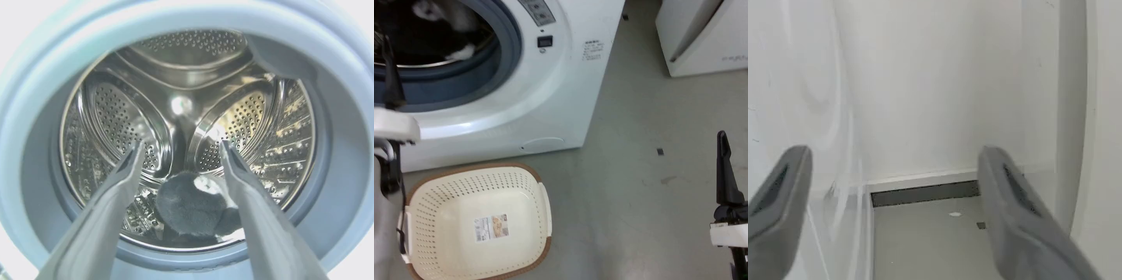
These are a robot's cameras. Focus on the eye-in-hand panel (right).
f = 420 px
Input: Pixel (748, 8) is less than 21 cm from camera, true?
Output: Nope
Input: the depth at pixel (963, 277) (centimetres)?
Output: ~76.2 cm
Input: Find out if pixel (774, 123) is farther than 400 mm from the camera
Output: Nope
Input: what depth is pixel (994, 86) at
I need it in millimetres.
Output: ~847 mm
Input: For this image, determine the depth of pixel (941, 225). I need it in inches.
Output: ~35.1 in
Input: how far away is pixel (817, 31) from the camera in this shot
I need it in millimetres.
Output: ~547 mm
